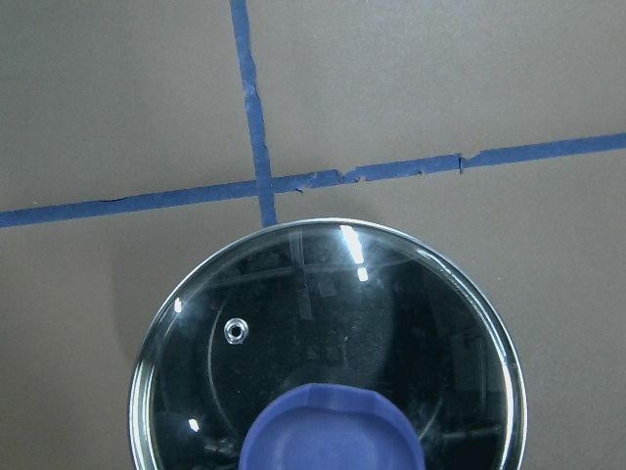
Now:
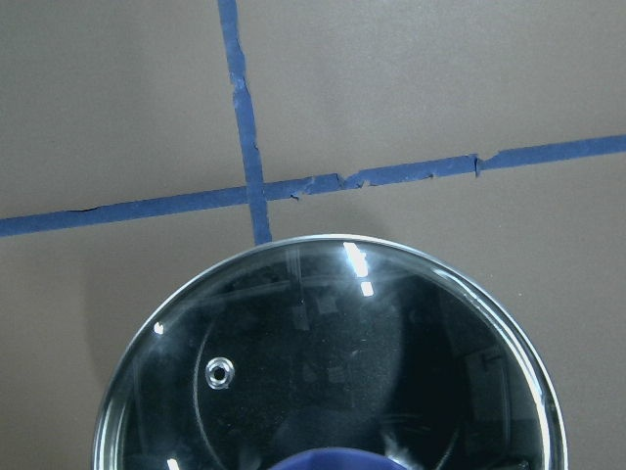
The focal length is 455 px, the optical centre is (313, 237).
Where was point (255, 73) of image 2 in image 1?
[265, 80]
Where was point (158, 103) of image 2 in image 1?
[179, 106]
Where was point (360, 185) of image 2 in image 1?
[357, 180]
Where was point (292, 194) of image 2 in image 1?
[297, 187]
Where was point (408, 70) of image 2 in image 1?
[400, 78]
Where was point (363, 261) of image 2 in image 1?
[356, 240]
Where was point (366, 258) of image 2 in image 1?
[358, 238]
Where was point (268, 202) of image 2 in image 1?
[275, 194]
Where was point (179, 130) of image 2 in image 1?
[197, 130]
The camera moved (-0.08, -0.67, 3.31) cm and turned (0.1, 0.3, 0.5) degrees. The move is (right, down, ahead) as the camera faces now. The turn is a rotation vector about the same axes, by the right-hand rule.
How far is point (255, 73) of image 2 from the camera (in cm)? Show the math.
Same point in image 1: (265, 80)
Lens distortion: small
Corrected for the turn = (265, 80) rotated by (-0.1, -0.3, -0.5) degrees = (261, 81)
Shift in y = 81 - 73 = 8 px, too small to triangulate
Depth ≈ 25.5 cm
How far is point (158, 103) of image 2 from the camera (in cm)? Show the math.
Same point in image 1: (179, 106)
Lens distortion: small
Corrected for the turn = (179, 106) rotated by (-0.1, -0.3, -0.5) degrees = (175, 108)
Shift in x = 175 - 158 = 17 px
Pixels from centre = 175 - 313 = -138 px
Depth = (focal length × move right - pixels from centre × move ahead) / shift = (455 × (-0.08) - (-138) × 3.31) / 17 = (-36.4 - (-456.78)) / 17 = 420.38 / 17 = 24.7 cm
